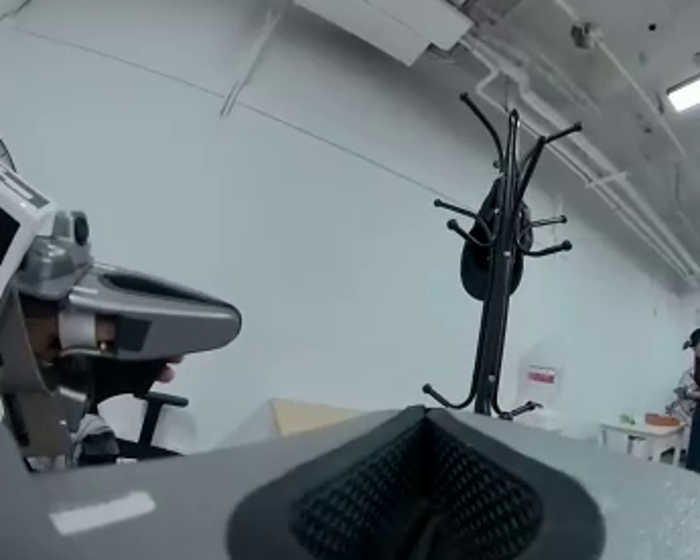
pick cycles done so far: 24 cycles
1. Could you estimate how far pixel (303, 374) is from the camera? Roughly is fine.
1.5 meters.
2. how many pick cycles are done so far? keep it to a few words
24 cycles done
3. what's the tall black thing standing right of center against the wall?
It's a black coat rack with curved hooks.
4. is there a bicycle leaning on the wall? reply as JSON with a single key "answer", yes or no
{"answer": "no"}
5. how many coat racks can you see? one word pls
One
6. What's the camera depth reading for the rack @ (492, 260)? Roughly is fine.
0.5 meters.
